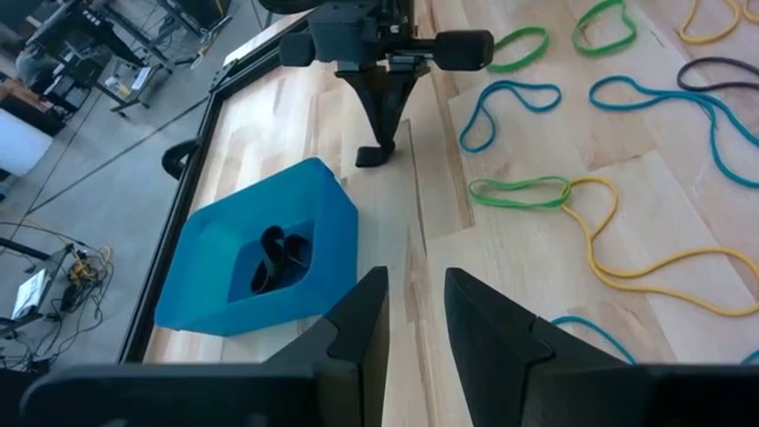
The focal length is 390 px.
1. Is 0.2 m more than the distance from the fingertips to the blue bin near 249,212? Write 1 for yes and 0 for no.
0
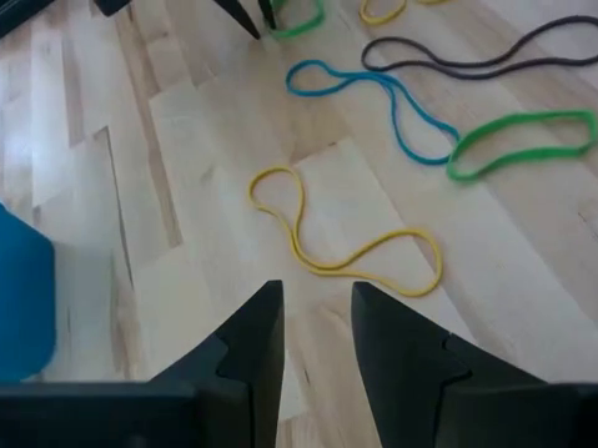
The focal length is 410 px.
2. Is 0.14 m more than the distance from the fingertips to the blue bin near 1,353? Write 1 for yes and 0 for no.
0
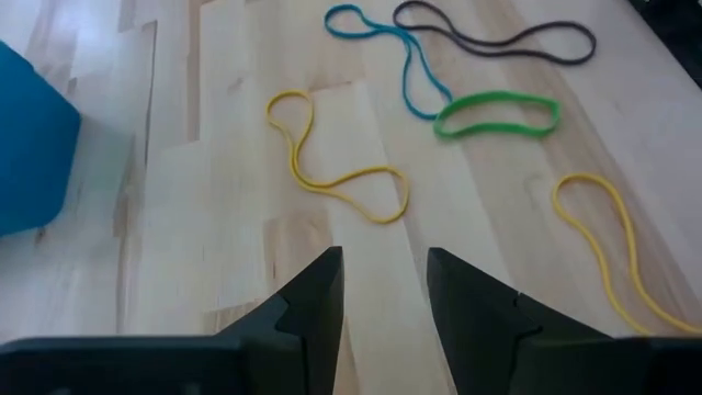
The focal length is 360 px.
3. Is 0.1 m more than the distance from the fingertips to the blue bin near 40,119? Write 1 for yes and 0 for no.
0
